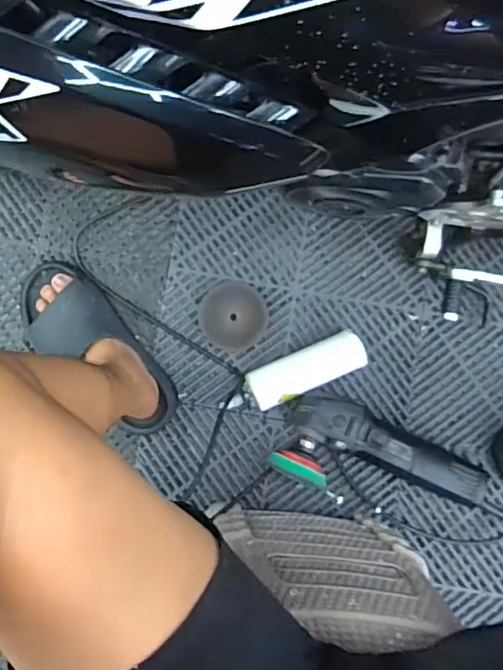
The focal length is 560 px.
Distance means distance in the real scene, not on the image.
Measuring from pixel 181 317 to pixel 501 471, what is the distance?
51.9 centimetres

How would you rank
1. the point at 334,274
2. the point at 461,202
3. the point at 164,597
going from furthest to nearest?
the point at 334,274 → the point at 461,202 → the point at 164,597

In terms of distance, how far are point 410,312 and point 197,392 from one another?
345 mm

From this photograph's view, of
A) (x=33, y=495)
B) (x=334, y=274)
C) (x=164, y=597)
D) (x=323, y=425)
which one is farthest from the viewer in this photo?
(x=334, y=274)

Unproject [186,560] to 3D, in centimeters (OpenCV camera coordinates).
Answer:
(-4.8, 15.8, 40.9)

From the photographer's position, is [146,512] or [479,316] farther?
[479,316]

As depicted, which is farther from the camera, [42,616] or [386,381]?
[386,381]

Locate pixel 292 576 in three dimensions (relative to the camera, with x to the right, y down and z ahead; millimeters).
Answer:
(38, 242, 600)

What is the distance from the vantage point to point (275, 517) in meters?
0.801

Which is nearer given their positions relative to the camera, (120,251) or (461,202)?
(461,202)

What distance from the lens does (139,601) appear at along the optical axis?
369 millimetres

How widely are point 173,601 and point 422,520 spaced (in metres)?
0.594

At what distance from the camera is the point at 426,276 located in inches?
34.99

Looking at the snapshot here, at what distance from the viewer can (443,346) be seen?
2.928 feet

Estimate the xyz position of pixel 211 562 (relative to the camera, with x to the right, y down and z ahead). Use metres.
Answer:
(-0.031, 0.165, 0.426)

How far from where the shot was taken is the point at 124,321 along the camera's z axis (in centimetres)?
84.6

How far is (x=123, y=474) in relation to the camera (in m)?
0.408

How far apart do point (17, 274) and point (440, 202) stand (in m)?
0.613

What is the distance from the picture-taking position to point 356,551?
0.695m

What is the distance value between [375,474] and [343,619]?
0.355 meters

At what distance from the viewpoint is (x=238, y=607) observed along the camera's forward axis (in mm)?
415

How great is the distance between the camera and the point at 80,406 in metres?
0.484

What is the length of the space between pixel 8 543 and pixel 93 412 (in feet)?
0.614
